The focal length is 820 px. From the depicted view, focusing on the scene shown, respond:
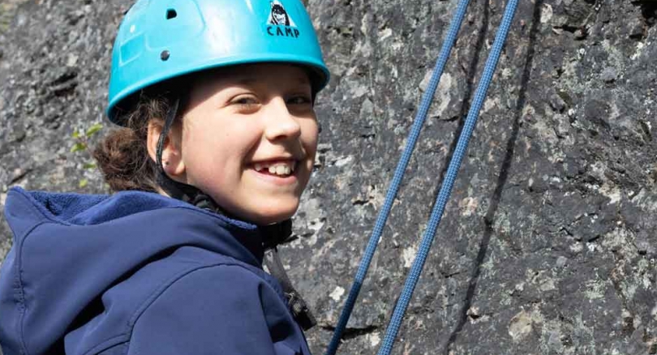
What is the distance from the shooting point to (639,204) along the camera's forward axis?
2671 mm

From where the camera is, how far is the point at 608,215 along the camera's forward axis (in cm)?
276

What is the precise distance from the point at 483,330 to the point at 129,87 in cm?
150

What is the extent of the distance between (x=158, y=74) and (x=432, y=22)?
166cm

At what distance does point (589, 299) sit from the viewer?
8.94ft

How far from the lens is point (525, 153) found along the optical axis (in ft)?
9.84

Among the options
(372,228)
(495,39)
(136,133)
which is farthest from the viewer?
(372,228)

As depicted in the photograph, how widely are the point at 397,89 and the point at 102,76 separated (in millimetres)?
2082

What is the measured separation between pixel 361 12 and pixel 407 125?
748mm

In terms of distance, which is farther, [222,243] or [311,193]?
[311,193]

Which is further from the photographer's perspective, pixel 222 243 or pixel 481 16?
pixel 481 16

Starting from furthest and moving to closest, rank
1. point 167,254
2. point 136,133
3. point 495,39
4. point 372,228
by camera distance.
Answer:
1. point 372,228
2. point 495,39
3. point 136,133
4. point 167,254

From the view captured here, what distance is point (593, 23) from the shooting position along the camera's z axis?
9.76 feet

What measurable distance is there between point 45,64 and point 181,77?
3.34 meters

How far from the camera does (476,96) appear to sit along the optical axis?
9.09ft

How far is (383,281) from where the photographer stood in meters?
3.30

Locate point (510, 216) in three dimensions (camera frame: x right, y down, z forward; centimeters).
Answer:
(66, 14, 299)

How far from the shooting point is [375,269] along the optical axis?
3.34 meters

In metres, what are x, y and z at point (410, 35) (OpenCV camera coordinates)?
(0.35, -0.61, 3.54)

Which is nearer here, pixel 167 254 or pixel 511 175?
pixel 167 254

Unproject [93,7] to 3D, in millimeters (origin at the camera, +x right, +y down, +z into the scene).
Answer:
(-1453, -1052, 5098)

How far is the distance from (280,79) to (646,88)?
4.24 ft

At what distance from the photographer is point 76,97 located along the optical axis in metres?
4.95
